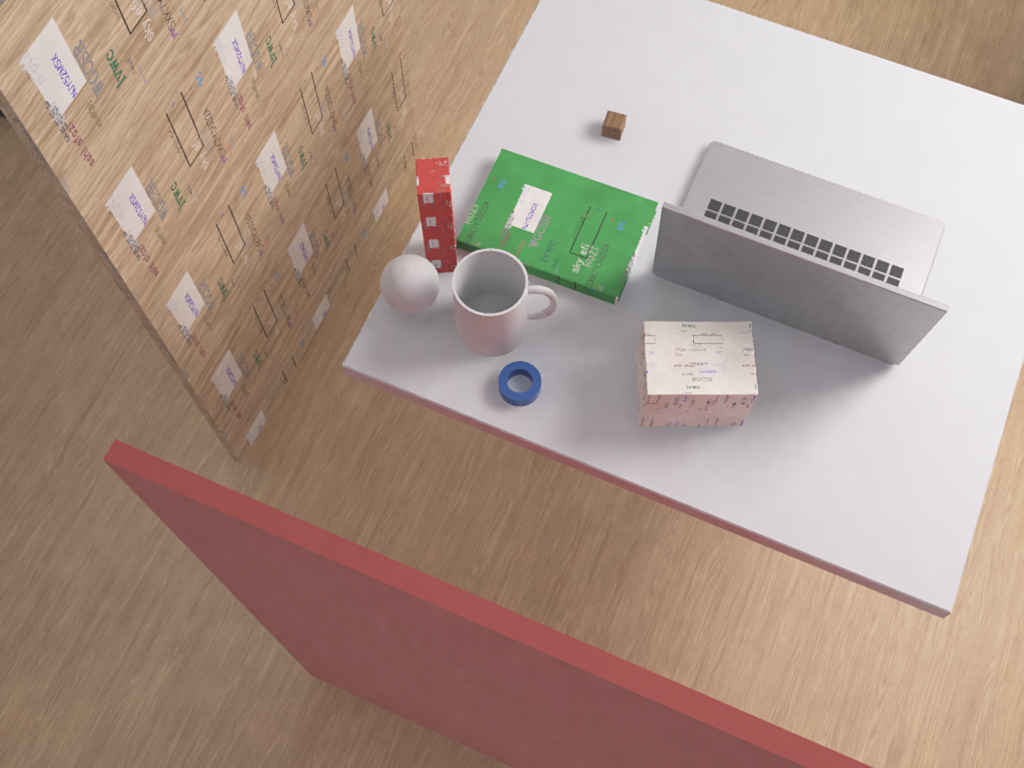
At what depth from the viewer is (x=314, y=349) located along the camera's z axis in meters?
2.21

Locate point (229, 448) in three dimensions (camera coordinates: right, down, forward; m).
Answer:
(-0.501, 0.114, 2.053)

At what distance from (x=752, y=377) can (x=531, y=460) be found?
2.744ft

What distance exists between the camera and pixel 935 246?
1499 mm

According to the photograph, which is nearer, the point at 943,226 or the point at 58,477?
the point at 943,226

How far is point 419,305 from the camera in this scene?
1430mm

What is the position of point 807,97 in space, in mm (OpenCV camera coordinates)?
(411, -398, 1608)

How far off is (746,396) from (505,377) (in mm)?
293

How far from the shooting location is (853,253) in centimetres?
149.4

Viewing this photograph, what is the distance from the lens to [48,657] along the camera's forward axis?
197.8 centimetres

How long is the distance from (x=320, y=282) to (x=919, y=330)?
1.18 metres

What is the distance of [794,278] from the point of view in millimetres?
1325

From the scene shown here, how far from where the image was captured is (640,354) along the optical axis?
1.39 m

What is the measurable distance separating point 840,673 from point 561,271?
3.093 ft

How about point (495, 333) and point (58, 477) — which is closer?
point (495, 333)

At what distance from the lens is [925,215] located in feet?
4.98

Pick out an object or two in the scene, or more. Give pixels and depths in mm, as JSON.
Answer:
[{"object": "laptop", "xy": [796, 275], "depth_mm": 1315}, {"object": "mug", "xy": [490, 293], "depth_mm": 1480}]

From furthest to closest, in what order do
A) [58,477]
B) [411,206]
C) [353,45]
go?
[411,206] > [58,477] > [353,45]
